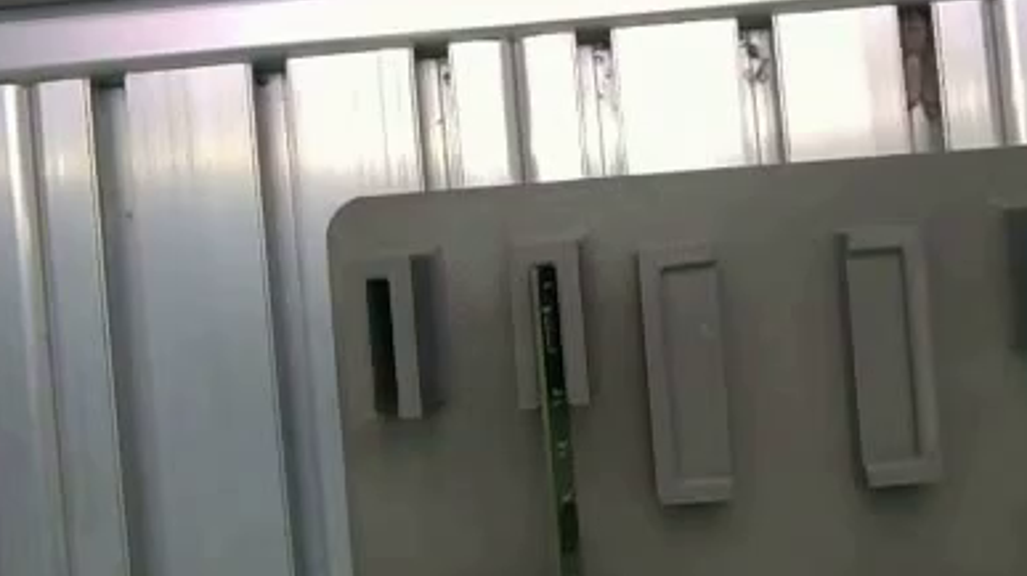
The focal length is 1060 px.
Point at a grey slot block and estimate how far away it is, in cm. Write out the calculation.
Pixel: (882, 269)
Endpoints: (881, 230), (900, 484)
Span in the image = √((900 − 881)² + (484 − 230)²) = 255 px
True span ≈ 5.7 cm
Depth = focal length × true span / span in the image = 1060 × 5.7 / 255 = 23.7 cm
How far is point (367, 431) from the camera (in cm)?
24.7
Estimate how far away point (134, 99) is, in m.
0.256
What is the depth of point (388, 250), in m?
0.248
